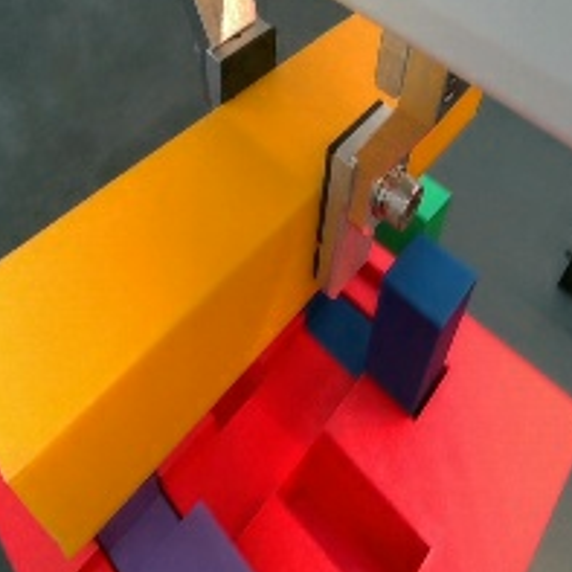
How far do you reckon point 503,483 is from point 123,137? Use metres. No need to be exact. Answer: About 0.32 metres apart.
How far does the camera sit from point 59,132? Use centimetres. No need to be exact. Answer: 34 centimetres, roughly.
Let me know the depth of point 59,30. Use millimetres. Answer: Estimated at 340 millimetres.
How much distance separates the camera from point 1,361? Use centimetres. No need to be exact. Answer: Depth: 8 centimetres.
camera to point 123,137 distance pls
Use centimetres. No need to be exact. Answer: 37 centimetres from the camera.
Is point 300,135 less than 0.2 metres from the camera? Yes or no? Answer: yes
